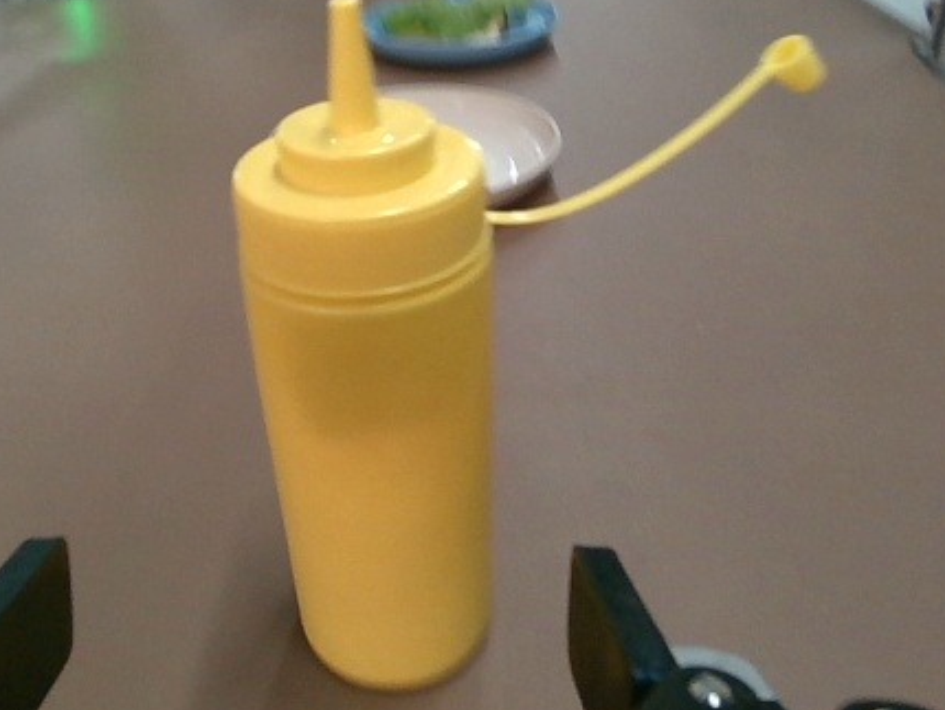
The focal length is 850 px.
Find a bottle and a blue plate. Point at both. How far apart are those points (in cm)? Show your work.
Bottle: pixel (361, 205), depth ~ 17.4 cm
Blue plate: pixel (532, 29), depth ~ 82.0 cm
Gap across the image ~ 25.5 cm
Depth gap = 82.0 - 17.4 = 64.6 cm
Distance = sqrt(gap across the image**2 + depth gap**2) = sqrt(25.5**2 + 64.6**2) = 69.5 cm
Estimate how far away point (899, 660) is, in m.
0.254
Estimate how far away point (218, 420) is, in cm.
36.9
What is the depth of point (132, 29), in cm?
96.3
